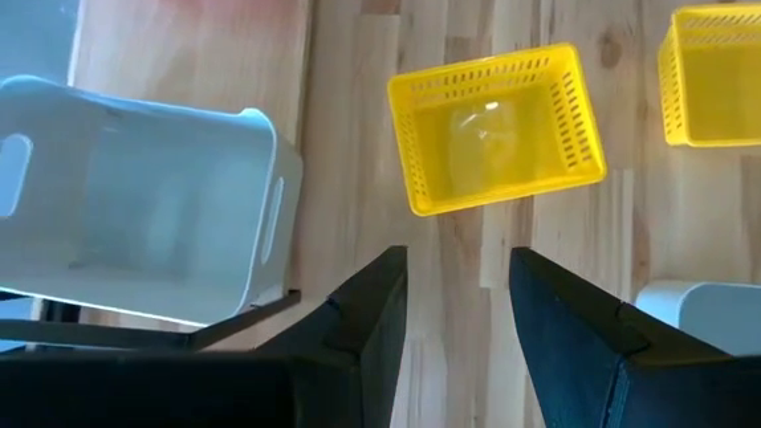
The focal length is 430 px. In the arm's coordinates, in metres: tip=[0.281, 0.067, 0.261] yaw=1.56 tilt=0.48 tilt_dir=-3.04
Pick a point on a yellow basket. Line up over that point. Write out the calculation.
Yellow basket: at (752, 58)
Spot straight below the gripper: (459, 255)
Offset right in the picture ≈ 0.265 m
Offset up in the picture ≈ 0.175 m
Picture right, in the arm's axes = (cos(yaw), sin(yaw)) = (cos(1.56), sin(1.56)) = (0.011, 1.000)
Picture up, in the arm's axes = (-sin(yaw), cos(yaw)) = (-1.000, 0.011)
Move = offset right · picture right + offset up · picture up = 0.265 · (0.011, 1.000) + 0.175 · (-1.000, 0.011) = (-0.172, 0.267) m
New position = tip + move = (0.281, 0.067) + (-0.172, 0.267) = (0.109, 0.334) m
Length of the move = √((-0.172)² + 0.267²) = 0.318 m
Lined up before the move (within 0.02 m)? 0.318 ≥ 0.02, so no
